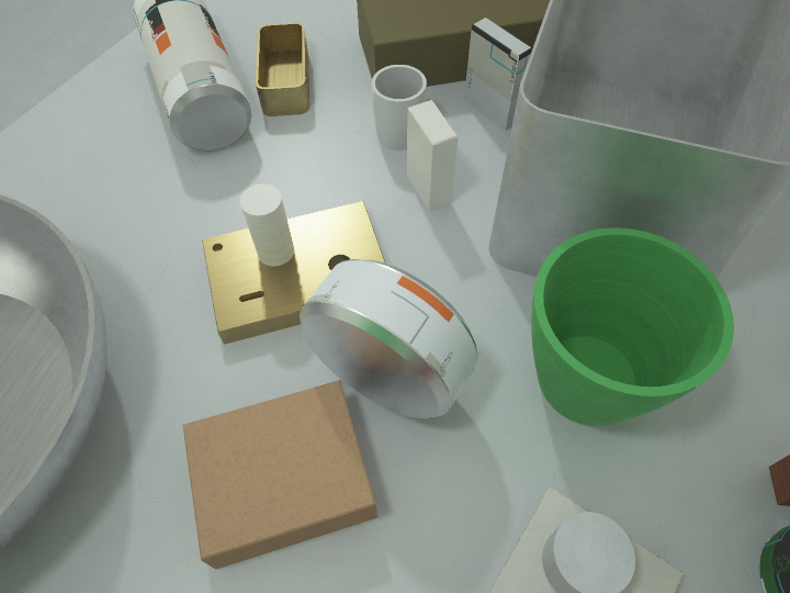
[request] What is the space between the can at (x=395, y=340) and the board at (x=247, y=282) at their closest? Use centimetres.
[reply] 1.2 centimetres
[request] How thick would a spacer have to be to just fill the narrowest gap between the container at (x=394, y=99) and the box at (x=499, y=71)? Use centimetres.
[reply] 4.0 centimetres
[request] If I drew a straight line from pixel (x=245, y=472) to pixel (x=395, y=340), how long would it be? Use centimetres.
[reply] 9.7 centimetres
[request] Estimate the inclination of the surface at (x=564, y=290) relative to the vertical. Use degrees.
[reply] 11 deg
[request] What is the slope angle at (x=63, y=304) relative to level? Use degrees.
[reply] 40 deg
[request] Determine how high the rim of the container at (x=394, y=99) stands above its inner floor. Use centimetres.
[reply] 4.2 centimetres
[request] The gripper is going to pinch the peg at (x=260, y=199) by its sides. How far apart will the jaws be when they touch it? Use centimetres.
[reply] 2.2 centimetres
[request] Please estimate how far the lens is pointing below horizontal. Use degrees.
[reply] 58 deg
